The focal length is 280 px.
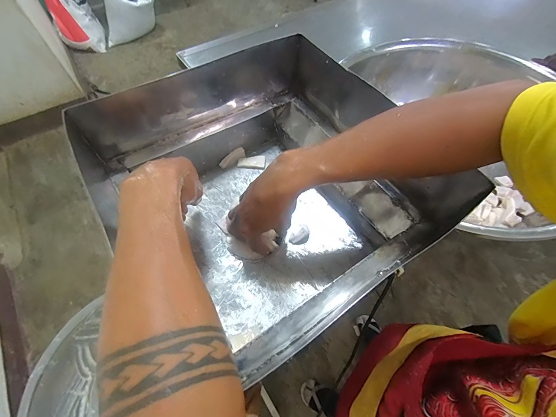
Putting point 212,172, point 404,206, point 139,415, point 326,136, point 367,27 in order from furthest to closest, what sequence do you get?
1. point 367,27
2. point 212,172
3. point 326,136
4. point 404,206
5. point 139,415

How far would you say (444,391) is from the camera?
38.7cm

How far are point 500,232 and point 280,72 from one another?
479mm

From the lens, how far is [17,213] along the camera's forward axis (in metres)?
1.65

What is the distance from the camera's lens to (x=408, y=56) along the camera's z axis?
875mm

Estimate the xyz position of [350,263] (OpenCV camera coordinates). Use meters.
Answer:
(0.111, 0.085, 0.427)

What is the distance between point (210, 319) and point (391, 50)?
0.93 metres

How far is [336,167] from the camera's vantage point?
298 millimetres

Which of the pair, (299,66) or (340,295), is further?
(299,66)

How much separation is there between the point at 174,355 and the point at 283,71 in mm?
479

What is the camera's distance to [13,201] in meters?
1.69

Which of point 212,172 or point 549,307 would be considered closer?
point 549,307

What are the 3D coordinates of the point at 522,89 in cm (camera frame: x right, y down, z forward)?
(22.0, -10.7, 24.9)

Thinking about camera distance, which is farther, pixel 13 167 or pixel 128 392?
pixel 13 167

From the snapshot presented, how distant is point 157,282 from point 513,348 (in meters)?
0.37

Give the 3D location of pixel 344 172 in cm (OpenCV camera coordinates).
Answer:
(7.2, -3.9, 29.9)

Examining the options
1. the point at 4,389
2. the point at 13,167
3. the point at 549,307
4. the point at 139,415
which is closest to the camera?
the point at 139,415

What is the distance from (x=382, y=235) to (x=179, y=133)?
0.35m

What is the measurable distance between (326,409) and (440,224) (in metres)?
1.07

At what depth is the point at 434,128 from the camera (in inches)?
10.39

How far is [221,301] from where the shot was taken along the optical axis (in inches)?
15.87

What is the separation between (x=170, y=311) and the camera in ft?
0.59

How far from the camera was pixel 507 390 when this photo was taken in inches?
11.91
